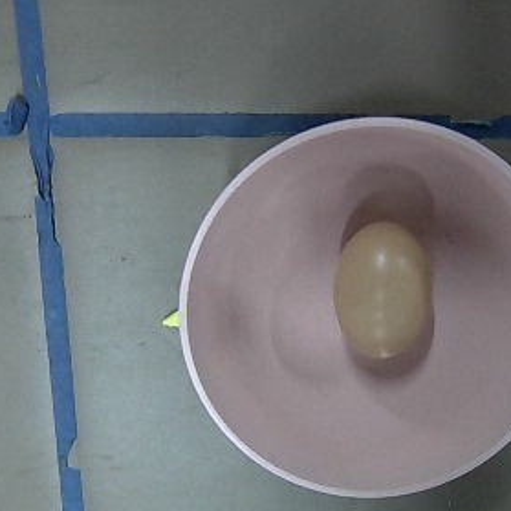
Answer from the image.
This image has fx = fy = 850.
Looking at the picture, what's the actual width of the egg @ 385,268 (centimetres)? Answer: 4.1 centimetres
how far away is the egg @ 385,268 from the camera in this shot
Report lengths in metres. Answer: 0.352 metres
